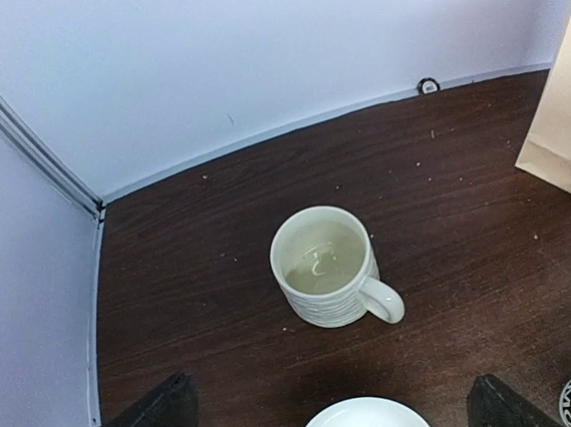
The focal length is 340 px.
1. As seen in this image, should the gripper go up or down to move away from the white bowl near (362, 424)?
[a] up
[b] down
[a] up
2. Which is it in the photo: is the cup up or down from the white bowl near (362, 424)?
[a] down
[b] up
[b] up
3. is the white bowl near (362, 424) right of the gripper?
[a] Yes
[b] No
[a] Yes
4. Which sideways direction, as seen in the image, moves the gripper toward the cup?
[a] right
[b] left
[b] left
